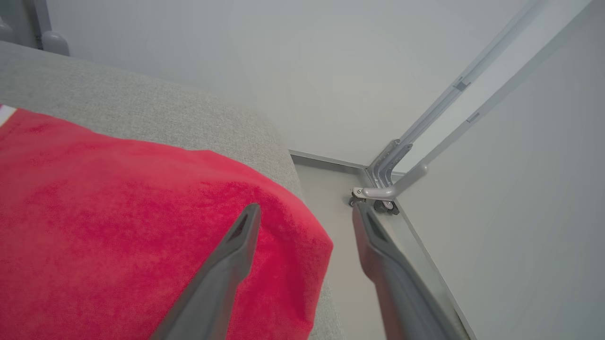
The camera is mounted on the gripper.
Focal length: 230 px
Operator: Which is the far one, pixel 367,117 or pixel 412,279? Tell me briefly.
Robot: Of pixel 367,117 and pixel 412,279, the more remote from the camera is pixel 367,117.
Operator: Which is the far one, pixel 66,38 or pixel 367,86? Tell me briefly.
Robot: Of pixel 66,38 and pixel 367,86, the more remote from the camera is pixel 367,86.
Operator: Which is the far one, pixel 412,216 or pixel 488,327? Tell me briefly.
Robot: Of pixel 412,216 and pixel 488,327, the more remote from the camera is pixel 412,216.
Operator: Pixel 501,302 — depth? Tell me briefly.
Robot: The distance from the camera to pixel 501,302 is 52.0 cm.
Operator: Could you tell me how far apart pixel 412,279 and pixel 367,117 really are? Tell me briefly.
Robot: The distance from pixel 412,279 to pixel 367,117 is 74.8 cm.
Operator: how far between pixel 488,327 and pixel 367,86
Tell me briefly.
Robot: In the real scene, pixel 488,327 and pixel 367,86 are separated by 68.1 cm, point to point.
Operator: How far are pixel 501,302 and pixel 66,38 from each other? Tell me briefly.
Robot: Measured point to point, pixel 501,302 and pixel 66,38 are 106.7 cm apart.
